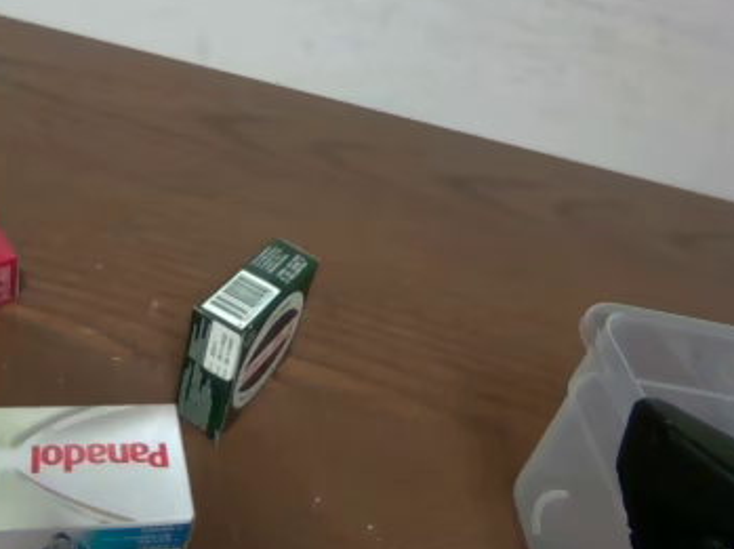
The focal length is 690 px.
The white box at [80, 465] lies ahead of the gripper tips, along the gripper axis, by 99 mm.
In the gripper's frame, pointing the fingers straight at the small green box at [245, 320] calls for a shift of 13 mm left and 85 mm down.
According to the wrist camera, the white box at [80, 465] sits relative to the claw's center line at 114 mm down.
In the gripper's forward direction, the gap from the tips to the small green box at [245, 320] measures 143 mm.
